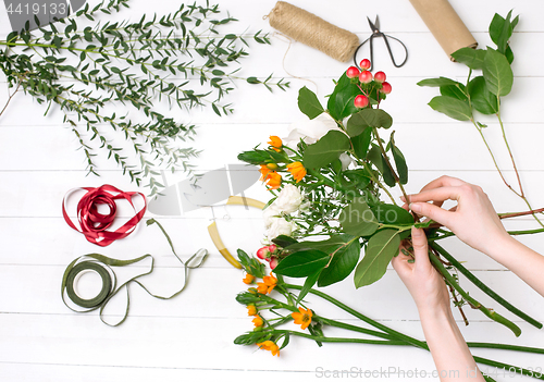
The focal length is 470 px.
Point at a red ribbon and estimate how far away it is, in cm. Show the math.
Position in the image: (101, 220)
Opposite edges: (62, 211), (143, 217)
Apparent span = √((143 − 62)² + (217 − 211)²) = 81 px
True span ≈ 14.1 cm
Depth = focal length × true span ÷ apparent span = 470 × 14.1 ÷ 81 = 81.8 cm
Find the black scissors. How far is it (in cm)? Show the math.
Position in the image: (385, 37)
Opposite edges: (367, 19), (403, 64)
Apparent span = √((403 − 367)² + (64 − 19)²) = 58 px
True span ≈ 10.3 cm
Depth = focal length × true span ÷ apparent span = 470 × 10.3 ÷ 58 = 83.5 cm
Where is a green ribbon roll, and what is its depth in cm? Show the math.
Position in the image: (111, 279)
Opposite edges: (61, 292), (207, 255)
Apparent span = √((207 − 61)² + (292 − 255)²) = 151 px
True span ≈ 26.0 cm
Depth = focal length × true span ÷ apparent span = 470 × 26.0 ÷ 151 = 80.9 cm
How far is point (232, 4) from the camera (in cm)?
86.5
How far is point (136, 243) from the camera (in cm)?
82.6
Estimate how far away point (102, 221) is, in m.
0.822
